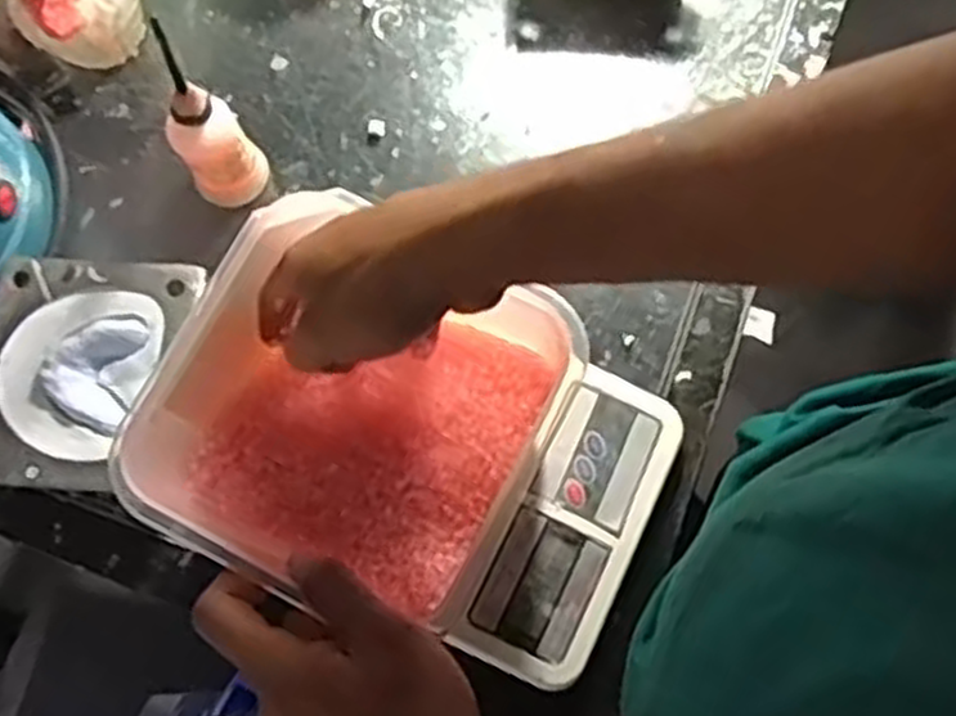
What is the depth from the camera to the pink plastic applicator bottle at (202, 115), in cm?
56.4
